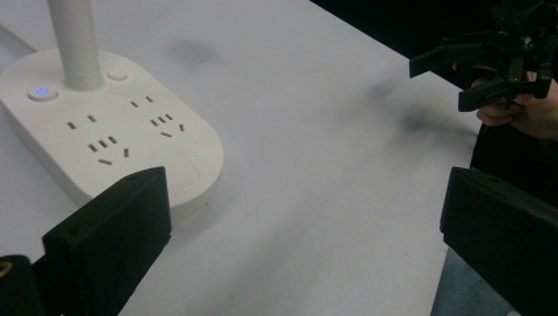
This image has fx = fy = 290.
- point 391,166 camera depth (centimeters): 31
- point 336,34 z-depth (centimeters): 52
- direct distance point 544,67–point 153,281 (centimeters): 39
